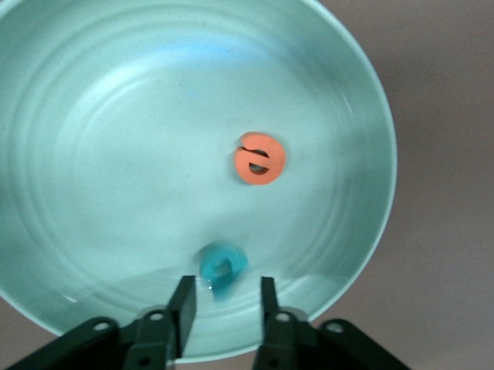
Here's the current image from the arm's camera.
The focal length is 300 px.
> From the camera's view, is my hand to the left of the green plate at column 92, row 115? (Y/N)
N
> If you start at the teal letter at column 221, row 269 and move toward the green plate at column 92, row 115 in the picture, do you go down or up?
up
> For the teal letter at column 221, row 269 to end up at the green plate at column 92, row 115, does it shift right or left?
left
